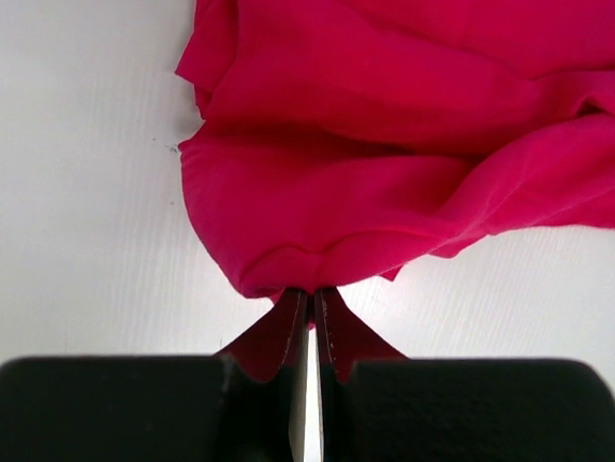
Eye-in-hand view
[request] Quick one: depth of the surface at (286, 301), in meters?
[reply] About 0.111 m.
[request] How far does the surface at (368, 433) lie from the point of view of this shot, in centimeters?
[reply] About 2.9 cm.
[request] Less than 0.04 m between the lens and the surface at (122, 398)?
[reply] Yep.
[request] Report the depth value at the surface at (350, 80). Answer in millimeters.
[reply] About 229 mm.
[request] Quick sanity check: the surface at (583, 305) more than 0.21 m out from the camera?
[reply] Yep.
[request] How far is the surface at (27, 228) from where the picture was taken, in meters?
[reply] About 0.257 m.
